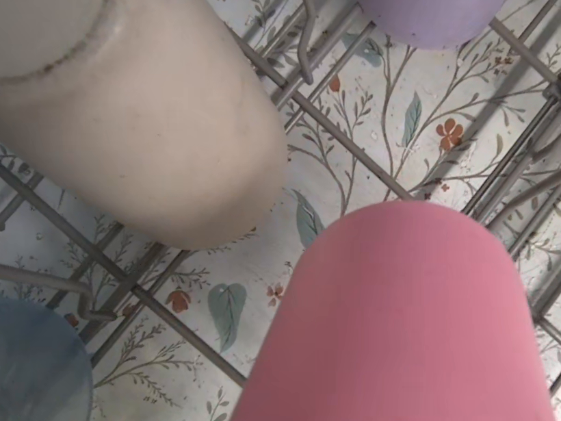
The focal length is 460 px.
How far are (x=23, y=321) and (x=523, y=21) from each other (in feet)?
0.910

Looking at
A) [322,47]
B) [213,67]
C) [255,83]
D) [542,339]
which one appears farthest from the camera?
[322,47]

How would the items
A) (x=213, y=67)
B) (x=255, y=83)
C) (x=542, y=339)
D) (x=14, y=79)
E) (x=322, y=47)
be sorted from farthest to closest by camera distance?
1. (x=322, y=47)
2. (x=542, y=339)
3. (x=255, y=83)
4. (x=213, y=67)
5. (x=14, y=79)

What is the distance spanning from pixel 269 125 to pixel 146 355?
136mm

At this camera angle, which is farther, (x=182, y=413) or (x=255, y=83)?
(x=182, y=413)

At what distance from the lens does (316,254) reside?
114mm

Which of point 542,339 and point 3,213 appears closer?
point 542,339

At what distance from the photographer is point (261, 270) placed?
0.818 feet

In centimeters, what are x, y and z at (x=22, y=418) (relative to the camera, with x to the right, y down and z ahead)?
(-8.6, 6.8, 17.2)

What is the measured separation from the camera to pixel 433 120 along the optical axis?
251 millimetres

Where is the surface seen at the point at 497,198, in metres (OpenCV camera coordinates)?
(0.105, -0.006, 0.209)

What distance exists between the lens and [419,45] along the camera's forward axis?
21.4 centimetres

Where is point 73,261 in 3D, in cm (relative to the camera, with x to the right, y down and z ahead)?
(-10.1, 2.7, 26.2)

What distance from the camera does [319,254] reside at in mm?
113

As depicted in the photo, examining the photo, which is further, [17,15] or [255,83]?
[255,83]

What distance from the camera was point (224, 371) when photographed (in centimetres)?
24.2

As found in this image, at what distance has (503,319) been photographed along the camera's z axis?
0.284ft

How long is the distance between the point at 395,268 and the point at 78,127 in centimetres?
8.0

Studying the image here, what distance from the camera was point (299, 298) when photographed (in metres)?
0.103

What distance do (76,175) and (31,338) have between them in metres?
0.081

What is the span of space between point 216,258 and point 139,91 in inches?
5.43

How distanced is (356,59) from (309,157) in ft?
0.188

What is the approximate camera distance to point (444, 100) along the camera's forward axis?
0.827ft
